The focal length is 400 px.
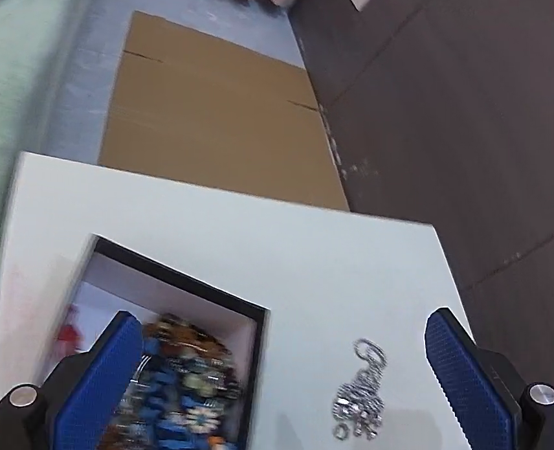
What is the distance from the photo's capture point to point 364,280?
36.6cm

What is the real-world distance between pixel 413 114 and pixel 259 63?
2.002ft

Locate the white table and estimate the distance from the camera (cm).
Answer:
[281,245], 33.5 cm

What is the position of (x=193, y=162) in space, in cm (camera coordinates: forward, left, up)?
(94.6, 20.4, 15.0)

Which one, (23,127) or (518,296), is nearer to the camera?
(23,127)

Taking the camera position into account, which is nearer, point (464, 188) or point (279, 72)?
point (464, 188)

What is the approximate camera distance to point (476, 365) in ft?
0.271

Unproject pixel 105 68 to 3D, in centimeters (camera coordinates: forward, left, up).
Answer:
(94.3, 46.3, 41.7)

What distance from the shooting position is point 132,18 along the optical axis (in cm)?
110.3

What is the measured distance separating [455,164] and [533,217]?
0.241 meters

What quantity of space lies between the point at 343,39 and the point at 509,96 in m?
0.718

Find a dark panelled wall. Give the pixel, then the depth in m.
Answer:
(540,83), 0.676 m

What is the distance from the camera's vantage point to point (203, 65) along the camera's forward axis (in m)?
1.160

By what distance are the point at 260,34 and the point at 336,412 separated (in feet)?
4.860

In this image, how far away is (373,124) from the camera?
43.96 inches

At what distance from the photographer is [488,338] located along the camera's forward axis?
2.368ft

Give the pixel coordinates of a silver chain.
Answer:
(362, 391)

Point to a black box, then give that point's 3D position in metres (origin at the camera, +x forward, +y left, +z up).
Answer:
(246, 414), at (0.186, 0.016, -0.096)

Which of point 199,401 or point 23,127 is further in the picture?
point 23,127

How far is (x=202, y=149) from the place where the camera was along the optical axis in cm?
98.5

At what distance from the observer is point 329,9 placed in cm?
138.5
